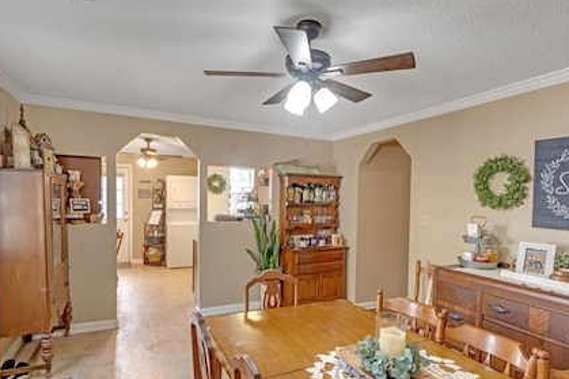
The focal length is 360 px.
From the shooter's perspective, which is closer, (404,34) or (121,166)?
(404,34)

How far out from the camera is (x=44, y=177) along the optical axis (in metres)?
2.74

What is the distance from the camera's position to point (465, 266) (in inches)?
113

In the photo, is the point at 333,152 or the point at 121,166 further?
the point at 121,166

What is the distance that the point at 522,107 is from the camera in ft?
9.32

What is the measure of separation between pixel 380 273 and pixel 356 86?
285cm

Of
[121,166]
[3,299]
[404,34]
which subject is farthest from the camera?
[121,166]

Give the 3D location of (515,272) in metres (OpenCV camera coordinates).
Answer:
(1.69, 0.61, 2.53)

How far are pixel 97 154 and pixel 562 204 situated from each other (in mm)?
4204

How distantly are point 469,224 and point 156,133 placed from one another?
11.0 feet

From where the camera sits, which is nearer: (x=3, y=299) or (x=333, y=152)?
(x=3, y=299)

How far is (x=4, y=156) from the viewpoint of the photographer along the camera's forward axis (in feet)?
9.03

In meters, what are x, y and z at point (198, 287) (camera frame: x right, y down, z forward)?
(-1.04, 1.20, 4.31)

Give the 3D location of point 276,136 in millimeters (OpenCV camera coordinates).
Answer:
(-103, -693, 4764)

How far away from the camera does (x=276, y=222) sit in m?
4.65

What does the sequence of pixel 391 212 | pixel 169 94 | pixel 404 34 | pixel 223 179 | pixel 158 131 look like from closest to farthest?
pixel 404 34, pixel 169 94, pixel 158 131, pixel 391 212, pixel 223 179

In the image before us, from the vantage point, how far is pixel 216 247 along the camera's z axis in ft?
14.4

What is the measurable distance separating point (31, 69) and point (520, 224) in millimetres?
4006

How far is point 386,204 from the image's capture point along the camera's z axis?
4.88 metres

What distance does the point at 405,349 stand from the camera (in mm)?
1281

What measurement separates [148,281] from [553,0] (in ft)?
20.1

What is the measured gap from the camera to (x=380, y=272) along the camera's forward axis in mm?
4852

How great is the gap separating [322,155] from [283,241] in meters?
1.41
